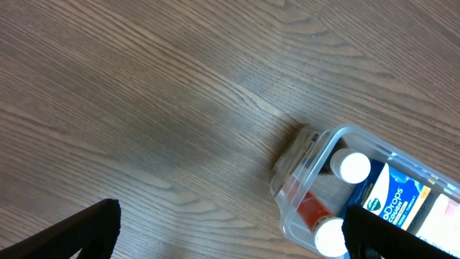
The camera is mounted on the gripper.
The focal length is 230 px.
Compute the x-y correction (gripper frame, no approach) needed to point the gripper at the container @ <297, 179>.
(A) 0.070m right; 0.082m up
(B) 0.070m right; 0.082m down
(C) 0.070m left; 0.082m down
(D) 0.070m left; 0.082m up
(B) 0.070m right; 0.082m down
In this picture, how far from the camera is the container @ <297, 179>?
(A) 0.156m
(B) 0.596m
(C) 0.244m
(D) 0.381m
(C) 0.244m
